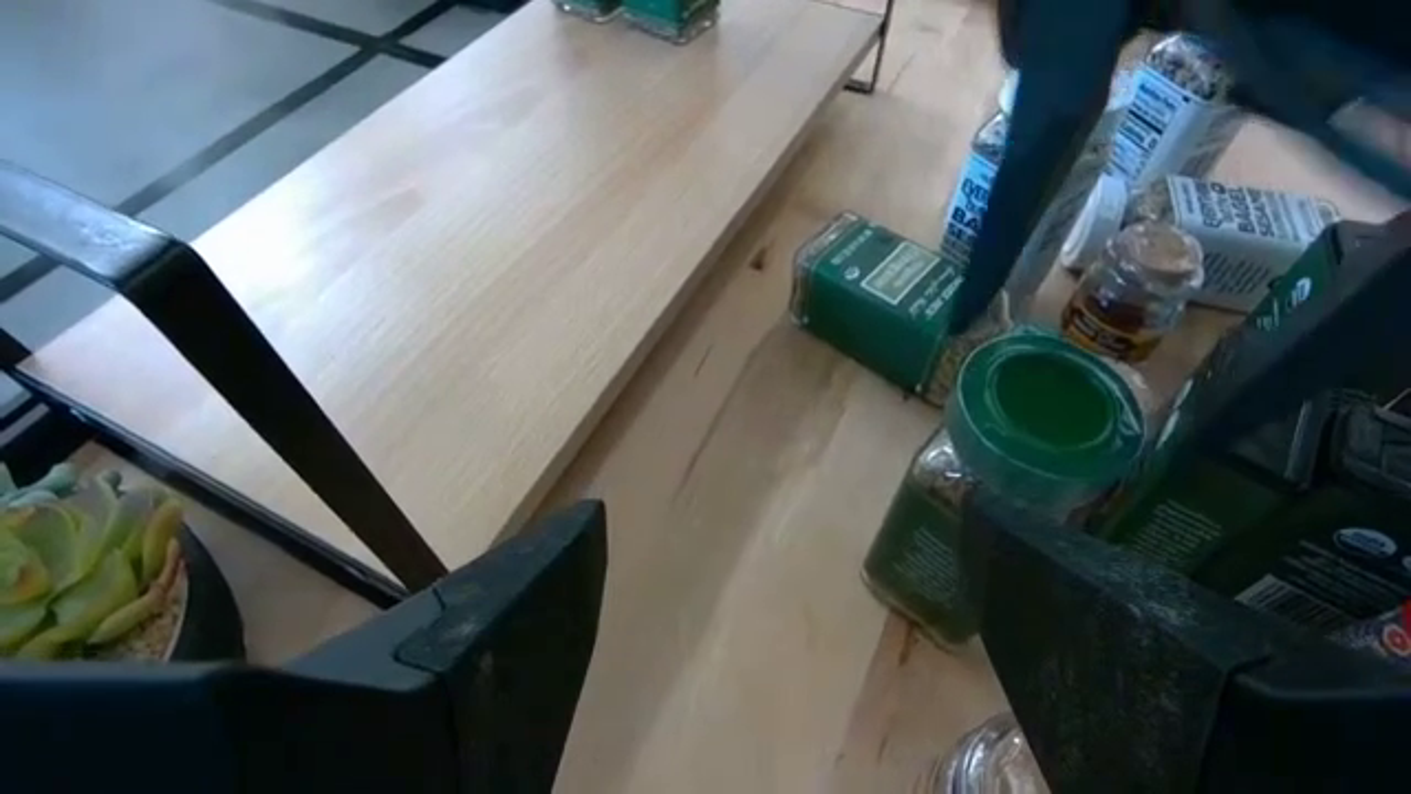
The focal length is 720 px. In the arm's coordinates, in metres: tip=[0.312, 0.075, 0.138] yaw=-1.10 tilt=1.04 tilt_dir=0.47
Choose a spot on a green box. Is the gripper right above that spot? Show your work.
Green box: pixel (880, 298)
Going straight down, the gripper lands at: (741, 761)
Offset right in the picture ≈ 0.057 m
Offset up in the picture ≈ 0.158 m
Picture right, in the arm's axes = (cos(yaw), sin(yaw)) = (cos(-1.10), sin(-1.10)) = (0.454, -0.891)
Picture up, in the arm's axes = (-sin(yaw), cos(yaw)) = (0.891, 0.454)
Move = offset right * picture right + offset up * picture up = 0.057 * (0.454, -0.891) + 0.158 * (0.891, 0.454) = (0.167, 0.021) m
New position = tip + move = (0.312, 0.075) + (0.167, 0.021) = (0.479, 0.096) m
Distance to move = sqrt(0.167^2 + 0.021^2) = 0.168 m
Lined up (within 0.02 m)? 0.168 >= 0.02, so no
